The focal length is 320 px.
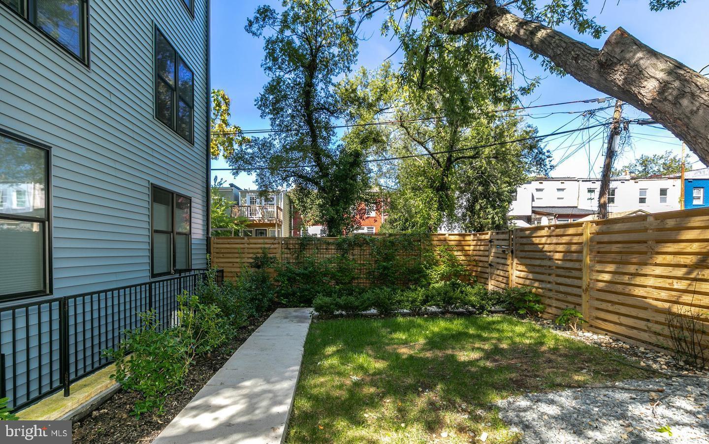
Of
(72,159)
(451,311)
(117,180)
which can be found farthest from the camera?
(451,311)

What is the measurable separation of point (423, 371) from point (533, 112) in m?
11.4

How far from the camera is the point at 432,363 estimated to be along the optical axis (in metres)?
3.82

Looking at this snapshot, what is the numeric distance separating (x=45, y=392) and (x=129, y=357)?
1.12m

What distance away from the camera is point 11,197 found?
294 centimetres

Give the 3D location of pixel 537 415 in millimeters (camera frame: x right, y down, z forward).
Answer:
(1485, 1565, 2598)

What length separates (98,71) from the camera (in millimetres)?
4152

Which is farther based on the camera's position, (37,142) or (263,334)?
(263,334)

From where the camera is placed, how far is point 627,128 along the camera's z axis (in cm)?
1071

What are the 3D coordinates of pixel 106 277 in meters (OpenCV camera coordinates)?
(-3.28, 0.73, 4.24)

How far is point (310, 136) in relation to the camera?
11906 millimetres

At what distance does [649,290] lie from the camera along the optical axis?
3.88m

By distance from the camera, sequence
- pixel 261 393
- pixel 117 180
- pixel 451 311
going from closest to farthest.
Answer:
pixel 261 393
pixel 117 180
pixel 451 311

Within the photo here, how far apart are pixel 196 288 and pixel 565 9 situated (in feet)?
24.9

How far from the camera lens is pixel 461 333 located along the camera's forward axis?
5.02m

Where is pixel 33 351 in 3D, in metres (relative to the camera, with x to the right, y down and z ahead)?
(-3.03, 1.23, 3.03)

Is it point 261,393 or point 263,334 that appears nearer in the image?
point 261,393

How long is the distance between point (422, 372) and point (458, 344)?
47.1 inches

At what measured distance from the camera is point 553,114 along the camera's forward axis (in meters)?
9.97

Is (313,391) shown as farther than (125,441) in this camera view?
Yes

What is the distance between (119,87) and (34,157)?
1880 millimetres

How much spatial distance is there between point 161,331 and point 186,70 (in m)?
5.30

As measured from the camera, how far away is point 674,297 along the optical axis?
3.58 meters
